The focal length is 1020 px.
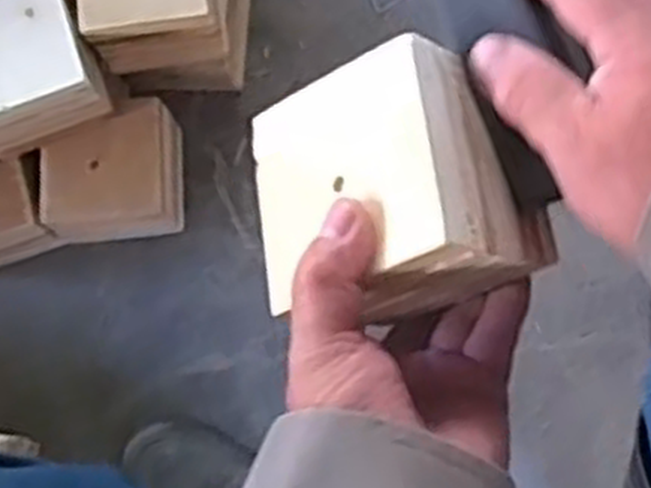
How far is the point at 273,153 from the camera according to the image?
1.454ft

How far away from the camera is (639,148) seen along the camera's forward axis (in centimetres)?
35.2

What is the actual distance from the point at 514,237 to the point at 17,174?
0.53 m

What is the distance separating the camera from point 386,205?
39.4 cm

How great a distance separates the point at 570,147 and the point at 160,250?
21.26 inches

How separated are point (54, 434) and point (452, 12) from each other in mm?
578

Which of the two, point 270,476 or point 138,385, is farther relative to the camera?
point 138,385

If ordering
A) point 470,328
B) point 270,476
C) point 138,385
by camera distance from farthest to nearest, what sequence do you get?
point 138,385, point 470,328, point 270,476

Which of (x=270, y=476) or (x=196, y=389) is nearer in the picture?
(x=270, y=476)

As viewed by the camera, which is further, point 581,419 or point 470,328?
point 581,419

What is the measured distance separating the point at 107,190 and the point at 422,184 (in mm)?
492

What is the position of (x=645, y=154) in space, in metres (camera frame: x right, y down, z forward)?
(0.113, -0.031, 0.351)

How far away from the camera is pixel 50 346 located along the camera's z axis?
0.88m

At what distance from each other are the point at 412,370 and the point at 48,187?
0.47 metres

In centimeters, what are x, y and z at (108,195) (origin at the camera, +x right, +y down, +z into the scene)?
(-16.7, -4.0, 83.3)

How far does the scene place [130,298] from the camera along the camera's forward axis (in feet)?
2.80

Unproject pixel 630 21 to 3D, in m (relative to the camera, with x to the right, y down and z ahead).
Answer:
(0.115, -0.084, 0.370)

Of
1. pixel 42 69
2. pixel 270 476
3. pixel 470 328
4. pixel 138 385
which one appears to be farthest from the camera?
pixel 138 385

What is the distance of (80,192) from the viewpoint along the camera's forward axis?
0.83 metres

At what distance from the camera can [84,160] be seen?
0.82 meters

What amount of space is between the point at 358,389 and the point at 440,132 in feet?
0.33

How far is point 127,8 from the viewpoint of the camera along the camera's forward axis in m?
0.77

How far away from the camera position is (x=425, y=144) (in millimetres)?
387
